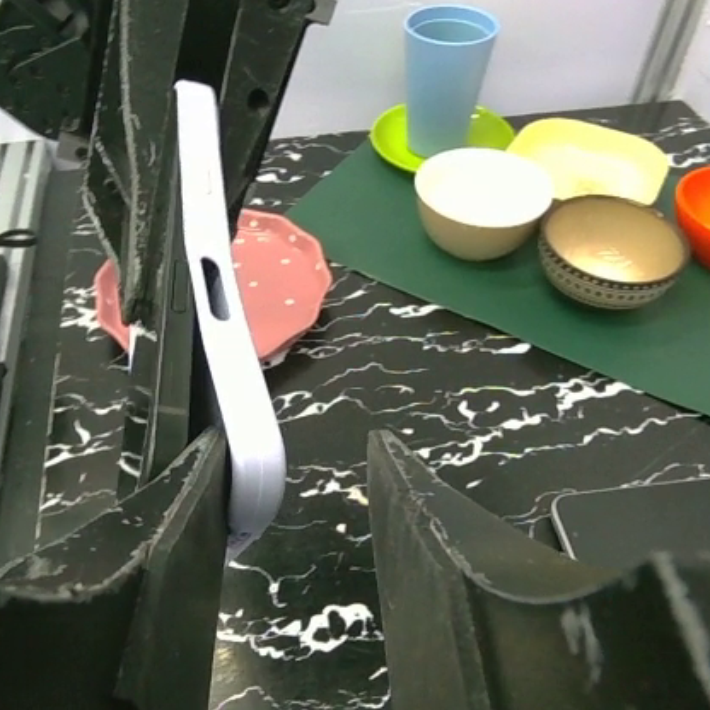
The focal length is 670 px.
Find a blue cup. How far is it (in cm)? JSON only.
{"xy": [448, 36], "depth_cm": 65.6}
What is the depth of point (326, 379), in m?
0.513
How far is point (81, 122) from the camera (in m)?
0.254
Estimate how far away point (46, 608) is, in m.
0.046
